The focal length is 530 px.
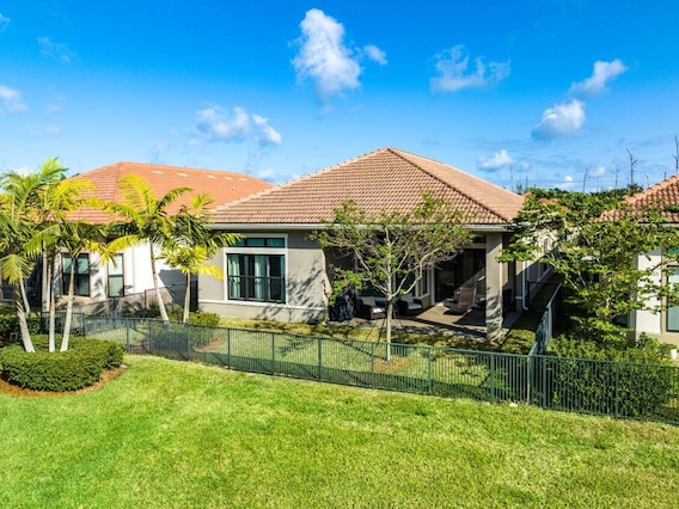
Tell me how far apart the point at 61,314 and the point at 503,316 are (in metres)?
14.6

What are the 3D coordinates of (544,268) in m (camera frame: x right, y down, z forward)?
(11.35, 0.76, 29.29)

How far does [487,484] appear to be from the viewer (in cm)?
773

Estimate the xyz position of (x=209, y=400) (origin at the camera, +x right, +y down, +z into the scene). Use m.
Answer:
(-2.73, 3.08, 11.28)

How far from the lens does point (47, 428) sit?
33.4ft

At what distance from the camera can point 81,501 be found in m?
7.80

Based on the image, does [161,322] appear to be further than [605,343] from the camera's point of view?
Yes

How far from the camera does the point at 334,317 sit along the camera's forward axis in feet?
61.4

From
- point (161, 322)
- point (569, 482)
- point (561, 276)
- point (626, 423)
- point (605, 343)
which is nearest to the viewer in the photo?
point (569, 482)

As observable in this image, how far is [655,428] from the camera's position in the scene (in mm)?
9210

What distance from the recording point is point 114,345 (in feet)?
43.3

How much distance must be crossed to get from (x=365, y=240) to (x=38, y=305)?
16.5m

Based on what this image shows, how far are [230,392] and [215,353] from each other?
218 centimetres

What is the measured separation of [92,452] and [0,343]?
27.2 feet

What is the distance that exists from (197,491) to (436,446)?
3856 millimetres

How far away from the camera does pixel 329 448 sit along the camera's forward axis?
8966 millimetres

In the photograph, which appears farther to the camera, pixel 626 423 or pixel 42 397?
pixel 42 397

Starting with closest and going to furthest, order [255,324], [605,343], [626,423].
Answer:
[626,423] < [605,343] < [255,324]

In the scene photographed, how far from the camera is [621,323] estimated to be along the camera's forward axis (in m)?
15.0

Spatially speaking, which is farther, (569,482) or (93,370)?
(93,370)

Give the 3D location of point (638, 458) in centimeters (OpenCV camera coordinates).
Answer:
(470, 320, 827)

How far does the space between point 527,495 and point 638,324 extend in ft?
27.3

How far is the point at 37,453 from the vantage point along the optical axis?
9.26m
